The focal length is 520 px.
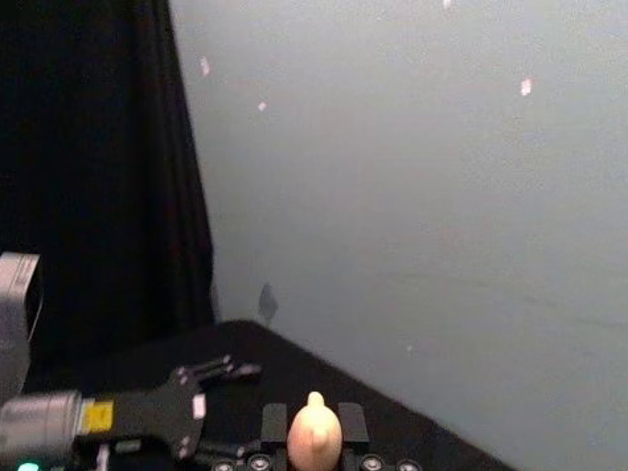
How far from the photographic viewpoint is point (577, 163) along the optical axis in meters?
0.415

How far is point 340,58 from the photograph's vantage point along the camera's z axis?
616 mm

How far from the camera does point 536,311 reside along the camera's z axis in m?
0.467

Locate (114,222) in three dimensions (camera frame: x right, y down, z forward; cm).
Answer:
(-38.0, -2.4, 97.3)

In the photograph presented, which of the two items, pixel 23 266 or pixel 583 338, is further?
pixel 583 338

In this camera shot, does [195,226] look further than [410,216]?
Yes

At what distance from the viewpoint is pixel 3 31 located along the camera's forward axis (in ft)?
2.765

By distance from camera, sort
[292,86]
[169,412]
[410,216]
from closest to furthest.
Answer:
[169,412] → [410,216] → [292,86]

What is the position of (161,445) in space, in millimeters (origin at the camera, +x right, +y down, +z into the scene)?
(-115, 159, 382)

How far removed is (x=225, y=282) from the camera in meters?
1.014

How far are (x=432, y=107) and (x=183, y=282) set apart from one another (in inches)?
25.91

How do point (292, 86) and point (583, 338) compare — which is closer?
point (583, 338)

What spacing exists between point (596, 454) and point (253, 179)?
23.22 inches

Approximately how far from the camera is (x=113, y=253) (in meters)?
0.978

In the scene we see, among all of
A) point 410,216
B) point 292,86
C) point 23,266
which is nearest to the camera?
point 23,266

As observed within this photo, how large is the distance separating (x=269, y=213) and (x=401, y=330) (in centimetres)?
30.5

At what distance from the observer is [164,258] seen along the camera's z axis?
3.319 feet

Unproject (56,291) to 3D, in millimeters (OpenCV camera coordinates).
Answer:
(-474, 103, 928)

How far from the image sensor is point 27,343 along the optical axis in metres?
0.319

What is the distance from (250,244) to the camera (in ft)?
2.936

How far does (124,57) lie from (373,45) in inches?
22.65

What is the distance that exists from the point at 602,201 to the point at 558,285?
0.080 meters

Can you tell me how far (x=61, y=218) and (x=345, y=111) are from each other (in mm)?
587
